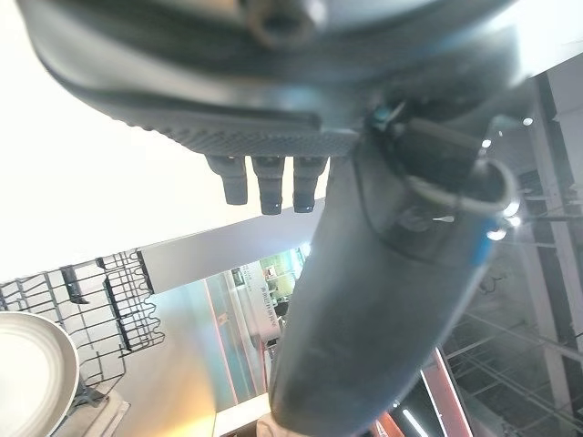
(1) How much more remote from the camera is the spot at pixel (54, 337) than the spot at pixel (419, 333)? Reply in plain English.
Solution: The additional distance from the camera to the spot at pixel (54, 337), beyond the spot at pixel (419, 333), is 13.8 inches.
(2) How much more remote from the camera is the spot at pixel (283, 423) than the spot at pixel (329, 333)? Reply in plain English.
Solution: The additional distance from the camera to the spot at pixel (283, 423), beyond the spot at pixel (329, 333), is 1.3 inches.
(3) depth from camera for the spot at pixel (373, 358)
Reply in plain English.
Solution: The spot at pixel (373, 358) has a depth from the camera of 3.1 inches.
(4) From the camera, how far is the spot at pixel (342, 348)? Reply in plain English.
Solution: Relative to the camera, the spot at pixel (342, 348) sits at a depth of 3.1 inches.
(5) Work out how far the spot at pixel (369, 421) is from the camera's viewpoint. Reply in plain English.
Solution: The z-distance from the camera to the spot at pixel (369, 421) is 3.8 inches.
